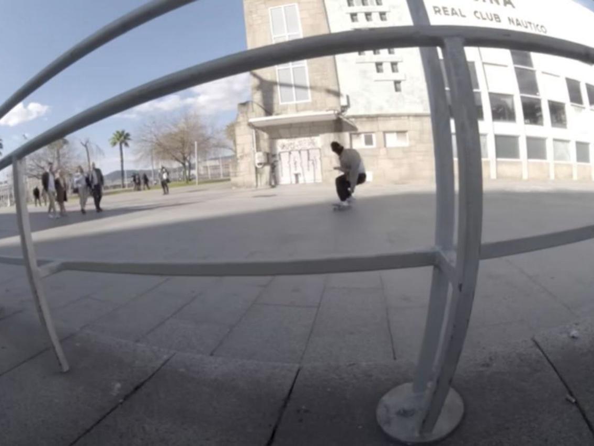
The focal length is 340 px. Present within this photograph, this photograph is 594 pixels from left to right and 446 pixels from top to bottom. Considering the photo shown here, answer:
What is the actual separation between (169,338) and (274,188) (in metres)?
4.14

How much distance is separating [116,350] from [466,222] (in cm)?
203

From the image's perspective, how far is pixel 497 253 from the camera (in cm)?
123

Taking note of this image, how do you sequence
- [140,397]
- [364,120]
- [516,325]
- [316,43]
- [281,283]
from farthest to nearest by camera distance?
[364,120], [281,283], [516,325], [140,397], [316,43]

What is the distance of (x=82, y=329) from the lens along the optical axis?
7.87 ft

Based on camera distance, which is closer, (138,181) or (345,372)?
(345,372)

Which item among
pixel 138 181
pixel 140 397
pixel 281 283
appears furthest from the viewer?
pixel 138 181

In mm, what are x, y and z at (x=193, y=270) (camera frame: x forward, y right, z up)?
(1389, -416, -193)

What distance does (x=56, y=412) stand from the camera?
1.51m

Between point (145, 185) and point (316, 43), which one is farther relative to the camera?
point (145, 185)

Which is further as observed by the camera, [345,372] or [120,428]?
[345,372]

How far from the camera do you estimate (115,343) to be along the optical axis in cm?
214

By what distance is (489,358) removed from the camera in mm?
1732

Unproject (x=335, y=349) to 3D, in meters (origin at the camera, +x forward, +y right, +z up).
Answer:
(1.99, 0.22, -0.73)

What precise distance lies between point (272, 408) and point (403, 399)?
56 cm

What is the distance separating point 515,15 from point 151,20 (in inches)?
158

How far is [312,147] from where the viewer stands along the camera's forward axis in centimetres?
517

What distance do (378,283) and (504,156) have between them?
14.7ft

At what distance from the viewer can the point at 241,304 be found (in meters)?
2.79

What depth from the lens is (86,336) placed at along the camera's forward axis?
7.37 feet

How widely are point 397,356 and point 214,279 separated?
206 cm

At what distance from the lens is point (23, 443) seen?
1.35 metres

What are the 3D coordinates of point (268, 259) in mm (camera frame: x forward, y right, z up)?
(1287, -106, -138)
